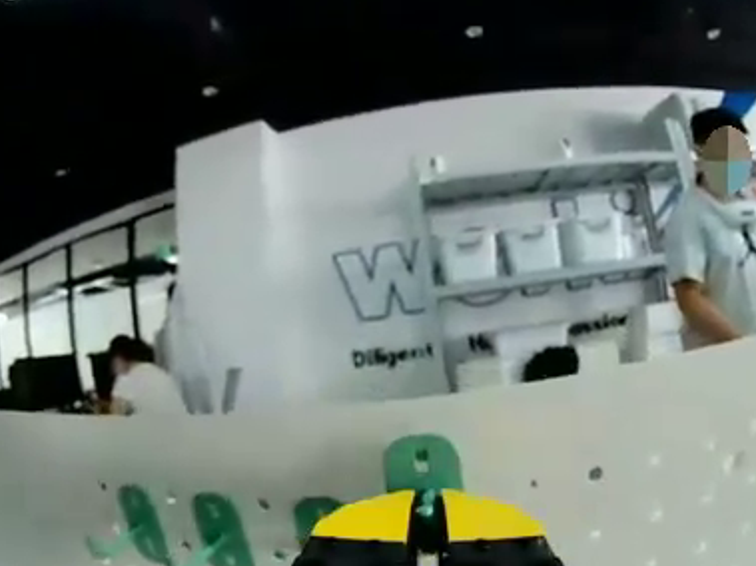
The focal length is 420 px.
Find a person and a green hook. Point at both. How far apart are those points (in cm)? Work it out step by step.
Person: at (721, 252), depth ≈ 108.3 cm
Green hook: at (423, 465), depth ≈ 12.7 cm
Offset in the image plane ≈ 93.6 cm
Depth offset = 108.3 − 12.7 = 95.6 cm
Distance = √(offset in the image plane² + depth offset²) = √(93.6² + 95.6²) = 133.8 cm
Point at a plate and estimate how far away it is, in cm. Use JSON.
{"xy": [659, 481], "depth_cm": 13.7}
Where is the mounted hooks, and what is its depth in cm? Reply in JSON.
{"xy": [216, 533], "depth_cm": 14.9}
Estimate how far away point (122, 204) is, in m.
3.212
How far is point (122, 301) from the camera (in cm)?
333.5
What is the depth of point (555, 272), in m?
1.992
